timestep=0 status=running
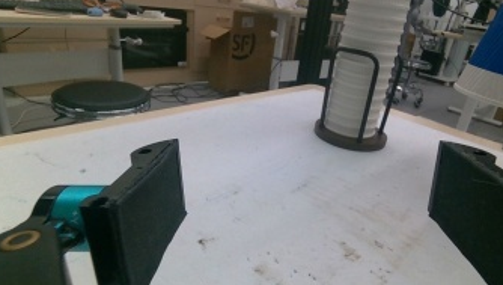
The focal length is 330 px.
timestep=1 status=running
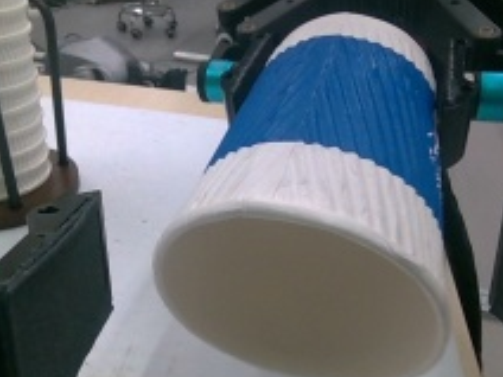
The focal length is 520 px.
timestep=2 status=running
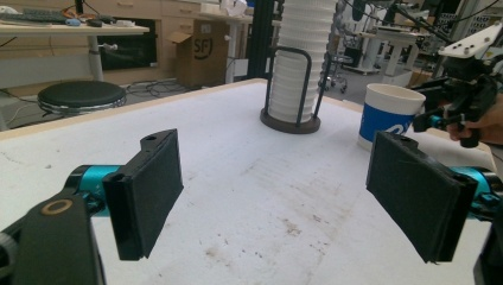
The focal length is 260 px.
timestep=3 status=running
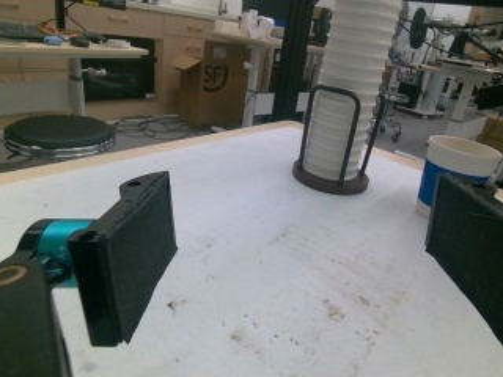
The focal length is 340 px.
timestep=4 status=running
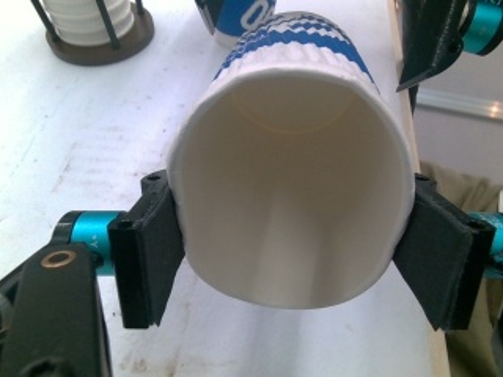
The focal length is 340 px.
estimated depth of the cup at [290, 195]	0.14 meters.
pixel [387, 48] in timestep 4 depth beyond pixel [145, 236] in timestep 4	0.28 meters.
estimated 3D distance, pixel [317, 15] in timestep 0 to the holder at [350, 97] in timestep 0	1.14 meters.
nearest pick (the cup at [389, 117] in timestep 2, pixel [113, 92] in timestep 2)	The cup at [389, 117] in timestep 2.
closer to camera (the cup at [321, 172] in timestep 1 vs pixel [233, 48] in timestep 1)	The cup at [321, 172] in timestep 1.
